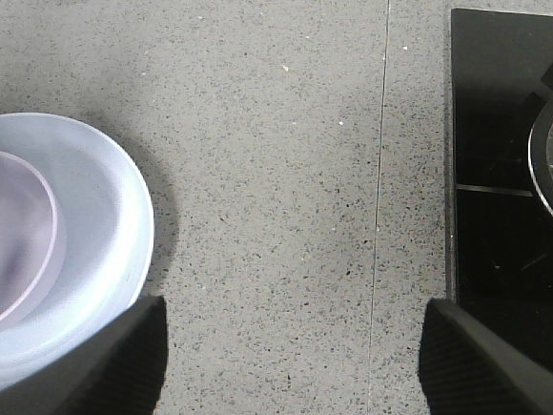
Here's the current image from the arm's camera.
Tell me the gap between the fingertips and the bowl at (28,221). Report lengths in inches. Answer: Approximately 12.1 inches.
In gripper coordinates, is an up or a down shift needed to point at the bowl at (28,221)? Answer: Down.
